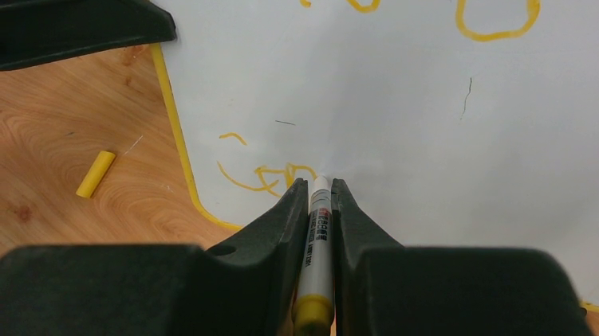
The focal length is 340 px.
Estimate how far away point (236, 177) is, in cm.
21.9
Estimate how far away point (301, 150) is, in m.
0.194
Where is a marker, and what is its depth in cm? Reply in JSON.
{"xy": [313, 306], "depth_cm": 7.7}
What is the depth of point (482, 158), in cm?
17.2
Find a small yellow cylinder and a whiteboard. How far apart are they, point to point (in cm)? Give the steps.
Small yellow cylinder: at (104, 158), depth ≈ 29.0 cm
Whiteboard: at (454, 80), depth ≈ 15.1 cm
Difference in the image plane ≈ 25.2 cm
Depth difference = 29.0 − 15.1 = 13.9 cm
Total distance = √(difference in the image plane² + depth difference²) = √(25.2² + 13.9²) = 28.8 cm
